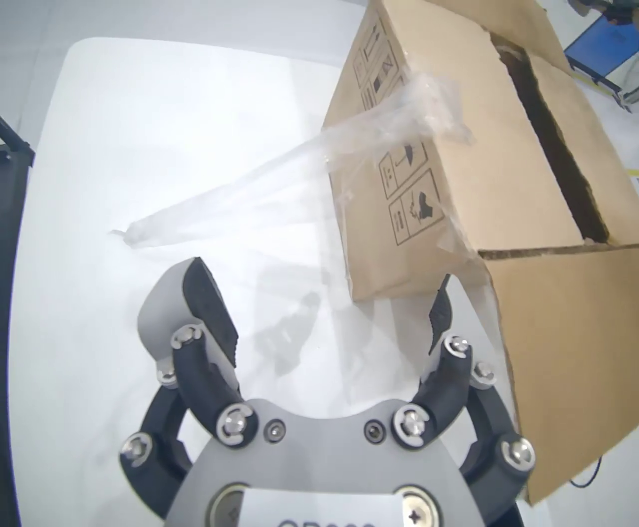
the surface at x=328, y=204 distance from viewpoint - 29 centimeters
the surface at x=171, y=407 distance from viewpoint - 8 centimeters
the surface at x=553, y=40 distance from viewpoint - 27 centimeters
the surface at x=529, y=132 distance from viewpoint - 17 centimeters
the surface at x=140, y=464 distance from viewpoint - 6 centimeters
